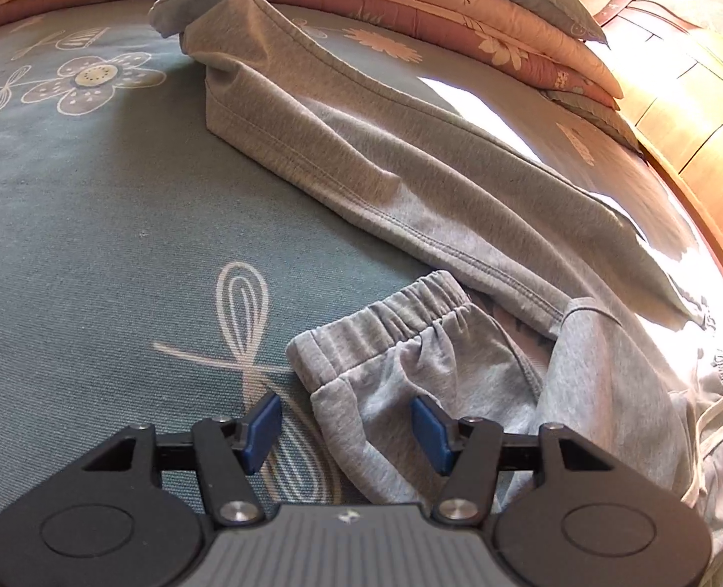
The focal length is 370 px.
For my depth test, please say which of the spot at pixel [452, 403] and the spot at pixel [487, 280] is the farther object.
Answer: The spot at pixel [487, 280] sits farther back.
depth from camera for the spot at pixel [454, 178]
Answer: It's 11.0 inches away.
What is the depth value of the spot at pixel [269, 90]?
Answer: I'd say 9.4 inches.
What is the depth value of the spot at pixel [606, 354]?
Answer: I'd estimate 6.8 inches.
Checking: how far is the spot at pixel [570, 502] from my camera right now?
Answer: The camera is 2.2 inches from the spot at pixel [570, 502].
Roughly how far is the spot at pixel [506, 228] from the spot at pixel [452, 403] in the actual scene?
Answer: Roughly 6.5 inches.
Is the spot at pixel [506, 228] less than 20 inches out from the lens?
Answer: yes
